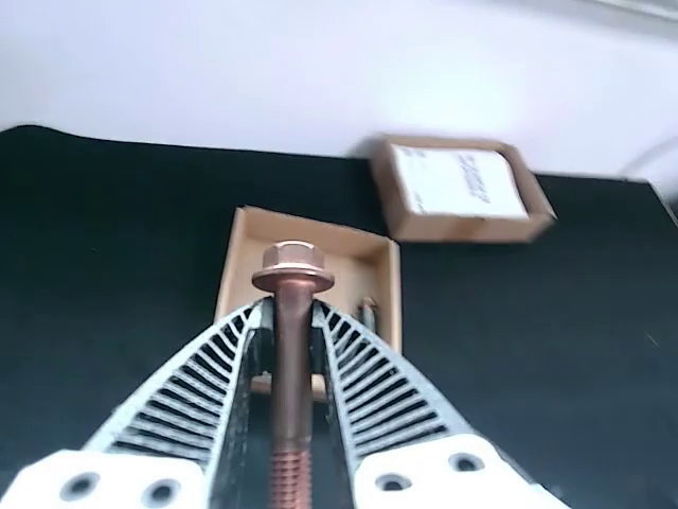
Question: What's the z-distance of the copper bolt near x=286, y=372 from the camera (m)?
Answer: 0.125 m

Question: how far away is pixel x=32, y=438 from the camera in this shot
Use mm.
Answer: 344 mm

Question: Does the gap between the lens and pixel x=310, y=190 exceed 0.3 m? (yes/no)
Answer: Yes

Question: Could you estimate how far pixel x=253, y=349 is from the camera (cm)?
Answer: 12.1 cm

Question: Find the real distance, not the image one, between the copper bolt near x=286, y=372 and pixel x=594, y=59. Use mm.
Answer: 597 mm

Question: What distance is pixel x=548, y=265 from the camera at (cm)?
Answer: 62.4 cm

